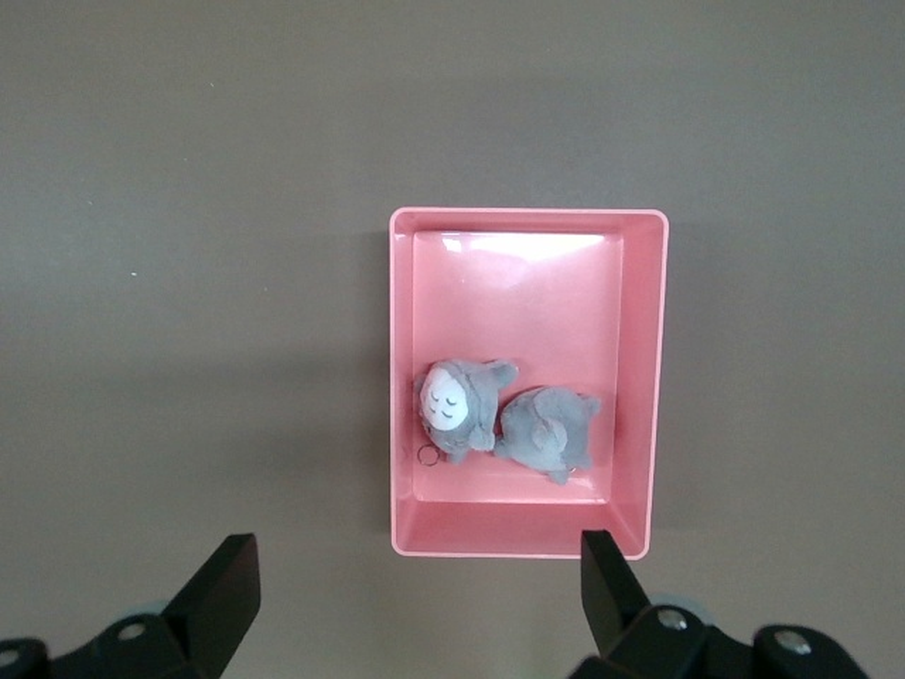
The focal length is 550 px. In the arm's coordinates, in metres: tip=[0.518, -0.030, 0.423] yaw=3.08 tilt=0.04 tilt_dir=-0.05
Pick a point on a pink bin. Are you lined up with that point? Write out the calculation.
Pink bin: pixel (644, 398)
Spot straight below the gripper: (459, 350)
Offset right in the picture ≈ 0.175 m
Offset up in the picture ≈ -0.037 m
Picture right, in the arm's axes = (cos(yaw), sin(yaw)) = (cos(3.08), sin(3.08)) = (-0.998, 0.062)
Picture up, in the arm's axes = (-sin(yaw), cos(yaw)) = (-0.062, -0.998)
Move = offset right · picture right + offset up · picture up = 0.175 · (-0.998, 0.062) + (-0.037) · (-0.062, -0.998) = (-0.172, 0.048) m
Goal = tip + move = (0.518, -0.030) + (-0.172, 0.048) = (0.346, 0.018) m
Distance to move = √((-0.172)² + 0.048²) = 0.179 m
Lined up (within 0.02 m)? 0.179 ≥ 0.02, so no
